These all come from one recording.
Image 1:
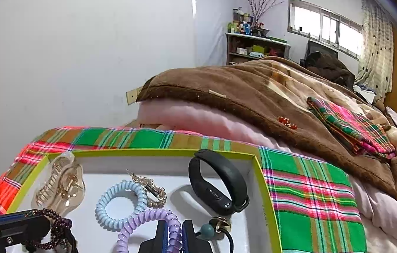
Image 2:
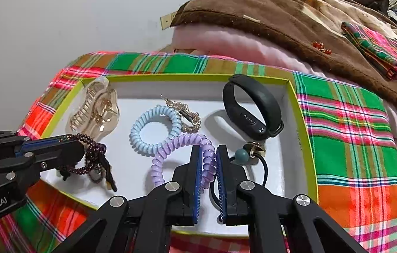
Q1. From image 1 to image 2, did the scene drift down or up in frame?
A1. Up.

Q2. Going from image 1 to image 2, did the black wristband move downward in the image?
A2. No.

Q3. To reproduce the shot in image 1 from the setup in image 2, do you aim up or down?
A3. Up.

